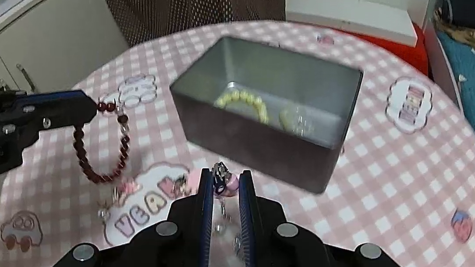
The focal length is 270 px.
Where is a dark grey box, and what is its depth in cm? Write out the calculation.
Location: (316, 89)
Endpoints: (241, 163), (278, 48)
Apparent span = √((278 - 241)² + (163 - 48)²) = 121 px
Actual span ≈ 11.2 cm
Depth = focal length · actual span / apparent span = 270 · 11.2 / 121 = 25.0 cm
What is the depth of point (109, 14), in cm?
89.6
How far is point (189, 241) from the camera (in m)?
0.073
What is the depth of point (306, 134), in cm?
24.6
